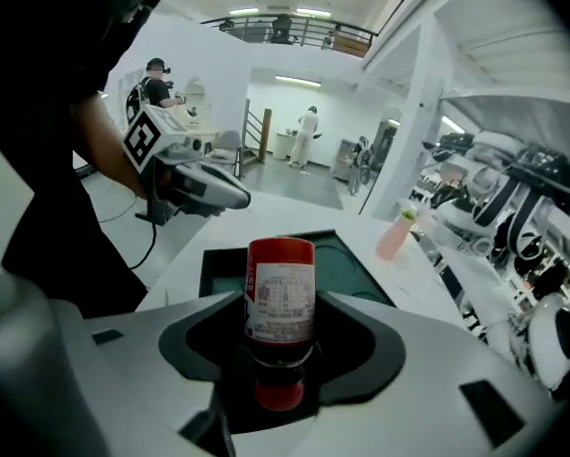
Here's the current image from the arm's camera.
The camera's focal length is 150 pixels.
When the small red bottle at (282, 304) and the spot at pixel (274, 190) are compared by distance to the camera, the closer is the small red bottle at (282, 304).
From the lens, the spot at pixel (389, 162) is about 103 centimeters away.
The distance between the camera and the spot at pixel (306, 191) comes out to 292 centimeters.
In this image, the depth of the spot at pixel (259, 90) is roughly 347 centimeters.
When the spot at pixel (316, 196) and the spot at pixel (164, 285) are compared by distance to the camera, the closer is the spot at pixel (164, 285).
